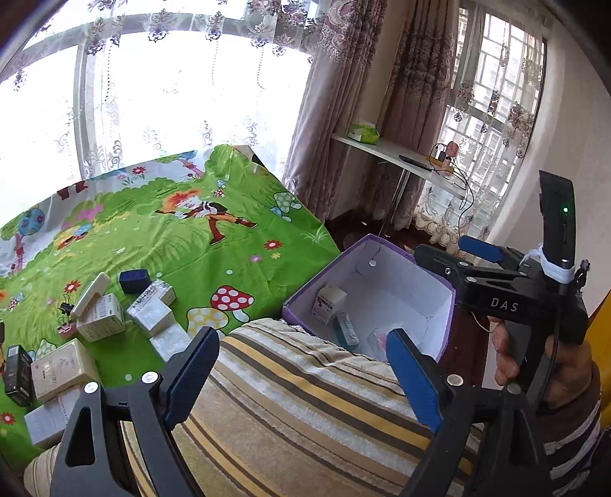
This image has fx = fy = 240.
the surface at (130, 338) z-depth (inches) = 9.7
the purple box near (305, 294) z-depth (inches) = 15.3
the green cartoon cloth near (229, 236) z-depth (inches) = 17.6
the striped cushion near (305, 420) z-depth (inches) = 5.5
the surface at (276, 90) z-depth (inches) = 32.8
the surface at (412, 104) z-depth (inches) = 45.6
